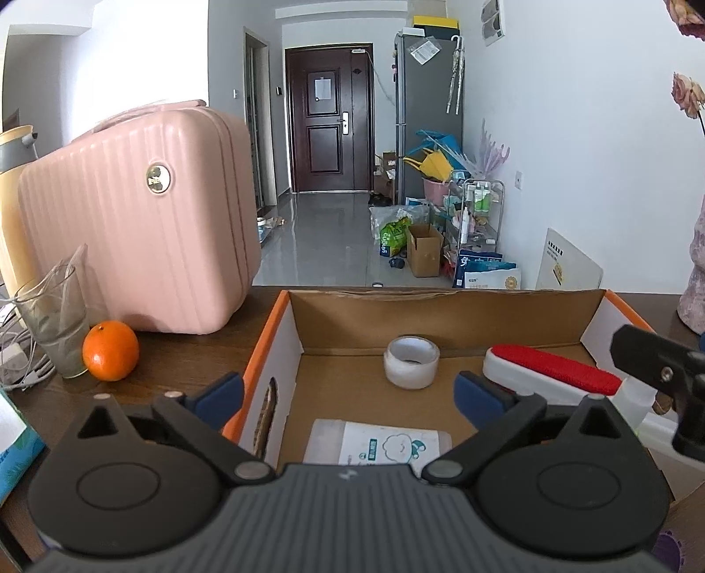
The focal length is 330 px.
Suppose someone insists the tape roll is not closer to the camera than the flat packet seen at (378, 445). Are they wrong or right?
Right
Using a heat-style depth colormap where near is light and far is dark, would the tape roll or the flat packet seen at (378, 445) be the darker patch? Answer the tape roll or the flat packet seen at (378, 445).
The tape roll
